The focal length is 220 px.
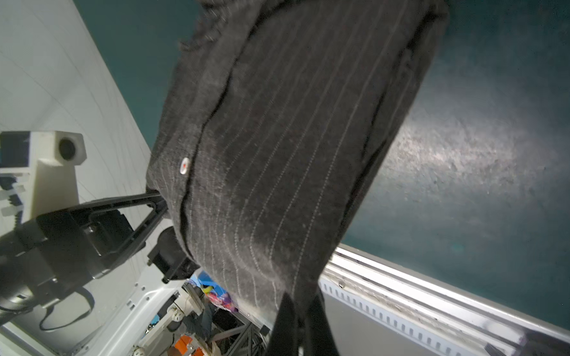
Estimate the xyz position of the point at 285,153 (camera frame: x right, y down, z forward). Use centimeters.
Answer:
(0.1, -1.2, 11.0)

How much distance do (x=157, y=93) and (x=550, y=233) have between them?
1.891ft

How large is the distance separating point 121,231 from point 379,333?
39.9 centimetres

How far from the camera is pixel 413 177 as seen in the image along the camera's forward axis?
20.5 cm

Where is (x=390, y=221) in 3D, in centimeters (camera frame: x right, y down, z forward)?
(12.2, 4.6, 24.5)

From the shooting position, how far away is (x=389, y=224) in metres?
0.25

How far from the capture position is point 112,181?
599 mm

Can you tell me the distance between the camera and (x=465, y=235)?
0.657 feet

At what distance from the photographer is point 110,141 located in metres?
0.57

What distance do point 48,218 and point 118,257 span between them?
0.205 ft

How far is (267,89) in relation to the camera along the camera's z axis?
13.0cm

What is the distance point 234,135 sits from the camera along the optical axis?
0.420 ft

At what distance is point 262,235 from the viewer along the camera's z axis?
0.321 ft

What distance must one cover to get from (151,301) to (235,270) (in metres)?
0.38

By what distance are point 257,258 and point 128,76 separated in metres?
0.56

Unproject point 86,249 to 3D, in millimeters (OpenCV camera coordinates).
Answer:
(-184, 62, 212)

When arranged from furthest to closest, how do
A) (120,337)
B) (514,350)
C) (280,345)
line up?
(120,337) → (514,350) → (280,345)

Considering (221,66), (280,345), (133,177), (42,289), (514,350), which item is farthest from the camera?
(133,177)

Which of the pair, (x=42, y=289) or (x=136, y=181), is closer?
(x=42, y=289)

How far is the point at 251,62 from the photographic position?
14.5cm

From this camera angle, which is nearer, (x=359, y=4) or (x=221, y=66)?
(x=359, y=4)

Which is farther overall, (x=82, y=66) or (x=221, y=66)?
(x=82, y=66)

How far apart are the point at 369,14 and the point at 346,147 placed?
8.0 centimetres
